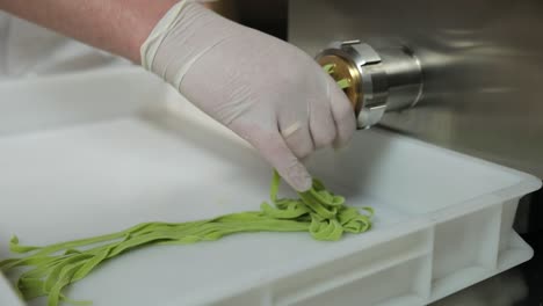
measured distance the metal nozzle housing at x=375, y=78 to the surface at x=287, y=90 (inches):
5.1
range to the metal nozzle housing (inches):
35.5
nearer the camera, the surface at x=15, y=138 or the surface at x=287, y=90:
surface at x=287, y=90
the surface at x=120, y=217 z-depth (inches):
36.7
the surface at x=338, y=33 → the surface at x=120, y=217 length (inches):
12.4
